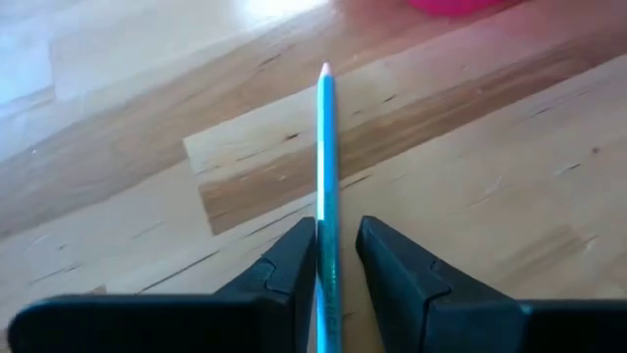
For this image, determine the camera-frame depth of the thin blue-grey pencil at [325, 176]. Roughly 3.6 inches.
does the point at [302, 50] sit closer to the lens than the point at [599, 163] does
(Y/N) N.
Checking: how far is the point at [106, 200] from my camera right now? Roughly 3.9 inches.
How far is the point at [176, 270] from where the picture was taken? Roughly 3.5 inches.
